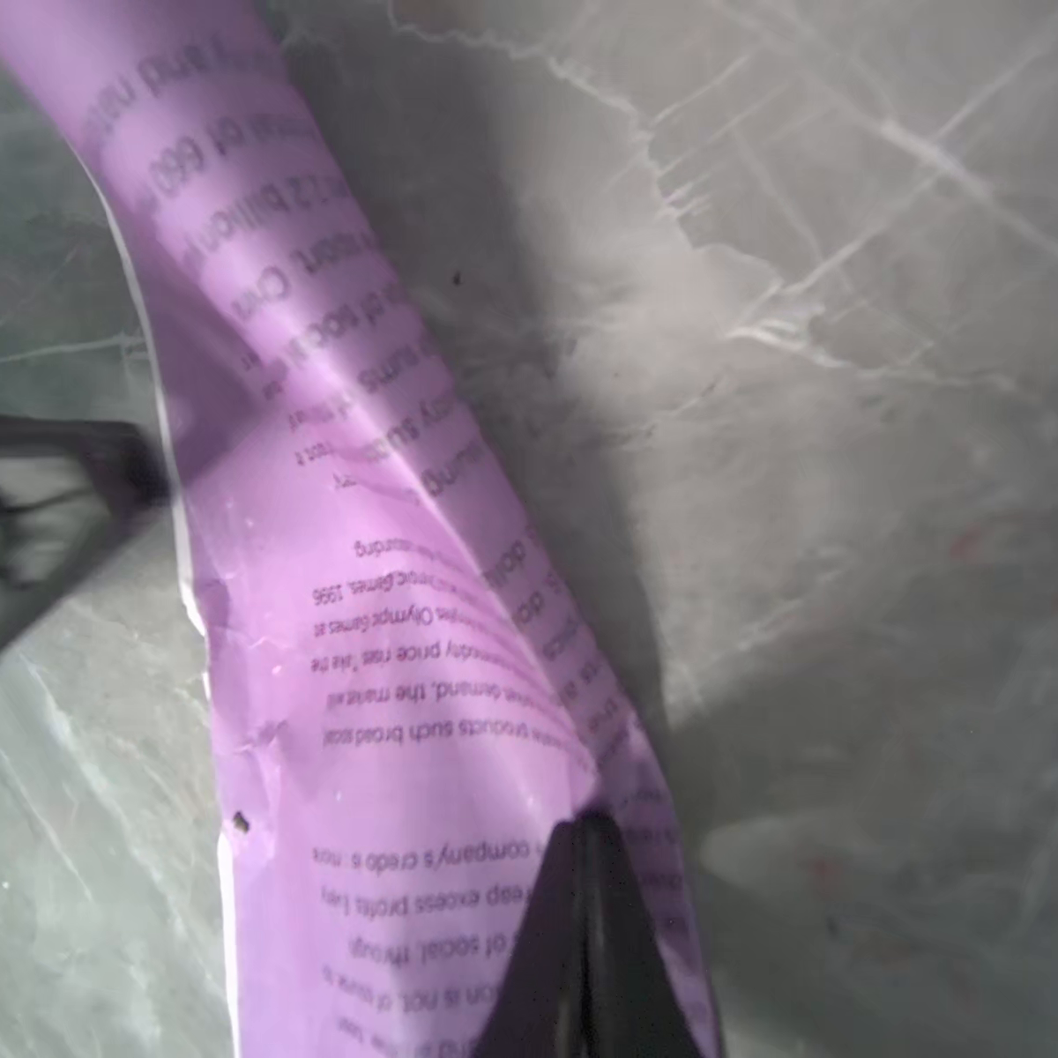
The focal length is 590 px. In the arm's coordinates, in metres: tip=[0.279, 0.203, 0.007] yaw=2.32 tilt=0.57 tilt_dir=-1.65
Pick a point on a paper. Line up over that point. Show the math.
Paper: pixel (430, 659)
Going straight down, the gripper lands at: (573, 850)
Offset right in the picture ≈ -0.019 m
Offset up in the picture ≈ 0.031 m
Picture right, in the arm's axes = (cos(yaw), sin(yaw)) = (cos(2.32), sin(2.32)) = (-0.681, 0.732)
Picture up, in the arm's axes = (-sin(yaw), cos(yaw)) = (-0.732, -0.681)
Move = offset right × picture right + offset up × picture up = -0.019 × (-0.681, 0.732) + 0.031 × (-0.732, -0.681) = (-0.010, -0.035) m
Goal = tip + move = (0.279, 0.203) + (-0.010, -0.035) = (0.269, 0.168) m
Distance to move = √((-0.010)² + (-0.035)²) = 0.036 m
Lined up before moving (within 0.02 m)? 0.036 ≥ 0.02, so no
